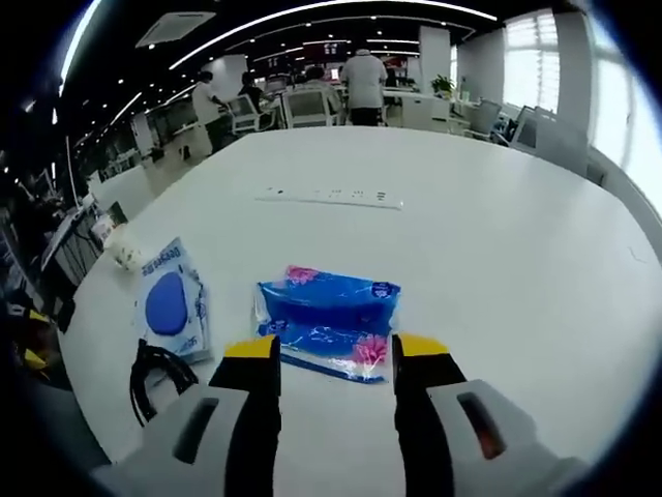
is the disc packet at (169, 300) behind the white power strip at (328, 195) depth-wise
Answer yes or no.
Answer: No.
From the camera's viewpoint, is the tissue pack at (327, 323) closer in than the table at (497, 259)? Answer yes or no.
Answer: Yes.
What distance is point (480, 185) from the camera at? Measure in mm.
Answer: About 409 mm.
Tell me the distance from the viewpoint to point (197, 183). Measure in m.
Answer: About 0.567 m.
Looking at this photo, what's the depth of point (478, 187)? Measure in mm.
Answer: About 403 mm.
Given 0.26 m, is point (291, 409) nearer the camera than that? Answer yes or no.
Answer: Yes.
